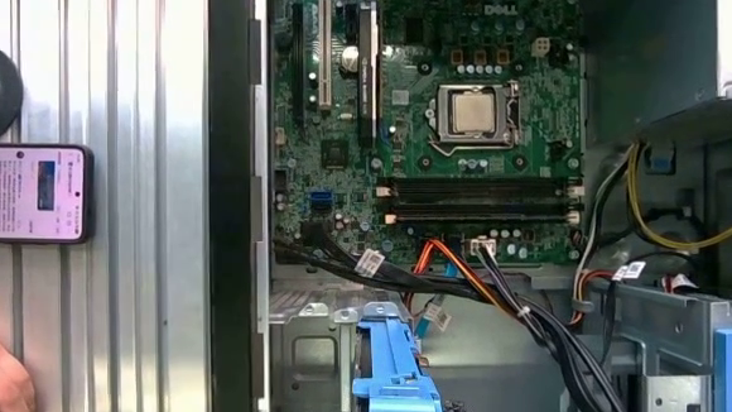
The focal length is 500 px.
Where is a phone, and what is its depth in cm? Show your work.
Position in the image: (25, 193)
Edges: (26, 144), (26, 243)
Size in pixels = 243 − 144 = 99 px
Real size ≈ 7.8 cm
Depth = focal length × real size / size in pixels = 500 × 7.8 / 99 = 39.4 cm
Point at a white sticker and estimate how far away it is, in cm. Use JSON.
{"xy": [372, 258], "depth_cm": 32.1}
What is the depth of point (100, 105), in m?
0.406
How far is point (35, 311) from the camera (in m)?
0.407
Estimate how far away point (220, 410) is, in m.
0.236
